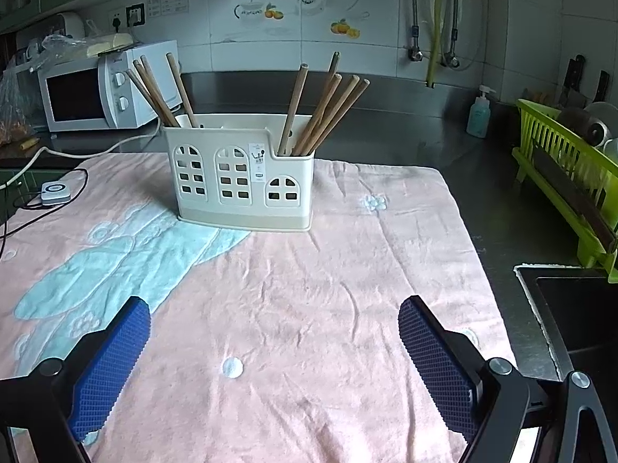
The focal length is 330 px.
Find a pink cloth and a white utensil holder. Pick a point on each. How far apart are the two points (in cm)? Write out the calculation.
Pink cloth: at (330, 440), depth ≈ 20.6 cm
White utensil holder: at (229, 177), depth ≈ 41.7 cm
Difference in the image plane ≈ 24.0 cm
Depth difference = 41.7 - 20.6 = 21.1 cm
Distance = √(difference in the image plane² + depth difference²) = √(24.0² + 21.1²) = 32.0 cm
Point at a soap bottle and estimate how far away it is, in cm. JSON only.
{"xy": [479, 115], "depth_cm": 83.6}
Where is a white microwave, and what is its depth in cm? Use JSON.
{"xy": [84, 93], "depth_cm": 87.8}
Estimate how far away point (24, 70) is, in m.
0.951
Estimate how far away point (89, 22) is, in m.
0.993
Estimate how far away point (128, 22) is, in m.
1.070
